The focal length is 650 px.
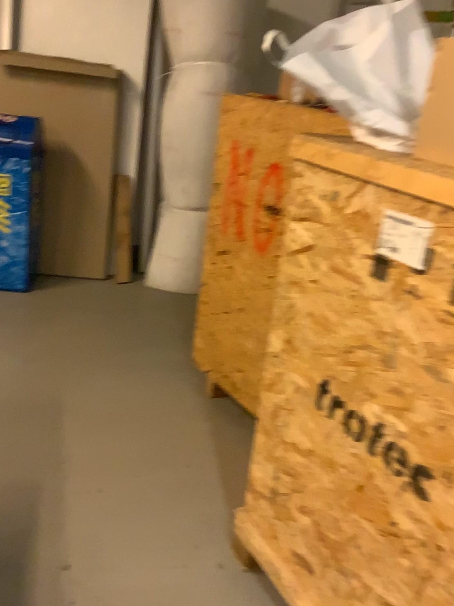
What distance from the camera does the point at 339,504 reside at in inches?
65.5

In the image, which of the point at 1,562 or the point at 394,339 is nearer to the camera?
the point at 394,339

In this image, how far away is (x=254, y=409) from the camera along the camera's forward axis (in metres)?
2.81

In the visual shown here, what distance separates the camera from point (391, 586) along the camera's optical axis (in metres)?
1.51

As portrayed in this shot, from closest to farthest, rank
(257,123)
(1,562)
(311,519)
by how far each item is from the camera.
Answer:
(311,519) < (1,562) < (257,123)

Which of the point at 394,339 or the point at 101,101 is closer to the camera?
the point at 394,339

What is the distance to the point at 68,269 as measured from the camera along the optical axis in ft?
14.9

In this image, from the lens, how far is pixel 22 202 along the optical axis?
4012 millimetres

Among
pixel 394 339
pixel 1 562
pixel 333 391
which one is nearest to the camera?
pixel 394 339

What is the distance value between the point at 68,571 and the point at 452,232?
153 centimetres

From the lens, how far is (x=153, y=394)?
3.15 m

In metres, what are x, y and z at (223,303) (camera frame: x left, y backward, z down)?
(0.01, -2.91, 0.00)

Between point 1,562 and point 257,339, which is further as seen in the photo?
point 257,339

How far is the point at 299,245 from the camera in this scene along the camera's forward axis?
1.73m

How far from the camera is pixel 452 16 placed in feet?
11.9

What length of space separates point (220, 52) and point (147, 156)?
0.95 metres

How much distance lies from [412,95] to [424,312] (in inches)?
22.6

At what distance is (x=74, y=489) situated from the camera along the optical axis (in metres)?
2.40

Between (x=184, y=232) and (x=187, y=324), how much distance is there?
719 mm

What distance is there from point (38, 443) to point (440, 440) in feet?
5.85

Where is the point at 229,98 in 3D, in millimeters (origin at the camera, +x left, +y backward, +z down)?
(-12, -2773, -887)

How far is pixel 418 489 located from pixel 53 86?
145 inches

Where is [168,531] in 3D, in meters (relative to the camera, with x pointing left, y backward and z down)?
(0.20, -2.25, 0.77)
